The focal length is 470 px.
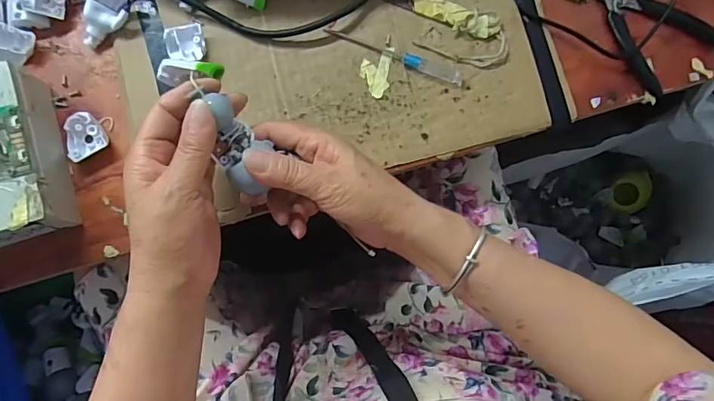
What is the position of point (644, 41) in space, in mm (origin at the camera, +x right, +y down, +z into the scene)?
(251, -139, 408)

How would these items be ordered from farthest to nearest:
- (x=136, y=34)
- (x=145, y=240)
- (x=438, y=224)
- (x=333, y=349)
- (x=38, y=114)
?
(x=333, y=349), (x=136, y=34), (x=38, y=114), (x=438, y=224), (x=145, y=240)

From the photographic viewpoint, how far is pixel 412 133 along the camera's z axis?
397 mm

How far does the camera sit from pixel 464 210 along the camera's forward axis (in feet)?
1.482

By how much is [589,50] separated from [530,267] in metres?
0.223

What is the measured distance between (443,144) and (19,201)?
31.9 centimetres

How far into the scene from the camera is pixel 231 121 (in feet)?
0.996

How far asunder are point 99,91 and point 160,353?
0.777ft

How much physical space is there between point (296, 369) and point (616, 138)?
569 mm

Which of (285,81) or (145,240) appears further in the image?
(285,81)

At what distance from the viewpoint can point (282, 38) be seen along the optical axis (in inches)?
15.86

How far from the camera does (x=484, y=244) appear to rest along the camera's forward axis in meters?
0.313

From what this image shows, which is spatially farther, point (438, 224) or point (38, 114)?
point (38, 114)

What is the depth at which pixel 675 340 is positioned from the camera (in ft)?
0.998

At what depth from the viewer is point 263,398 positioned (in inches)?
16.89

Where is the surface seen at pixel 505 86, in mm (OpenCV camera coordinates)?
(128, -99, 403)

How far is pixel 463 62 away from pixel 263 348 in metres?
0.336

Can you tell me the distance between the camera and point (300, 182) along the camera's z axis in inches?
11.65

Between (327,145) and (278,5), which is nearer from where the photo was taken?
(327,145)

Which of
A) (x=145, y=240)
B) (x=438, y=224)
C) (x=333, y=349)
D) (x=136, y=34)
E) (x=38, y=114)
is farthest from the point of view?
(x=333, y=349)

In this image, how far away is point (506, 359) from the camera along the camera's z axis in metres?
0.425

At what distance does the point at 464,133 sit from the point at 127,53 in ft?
0.952

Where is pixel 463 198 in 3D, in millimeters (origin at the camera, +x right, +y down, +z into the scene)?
(103, -2, 452)
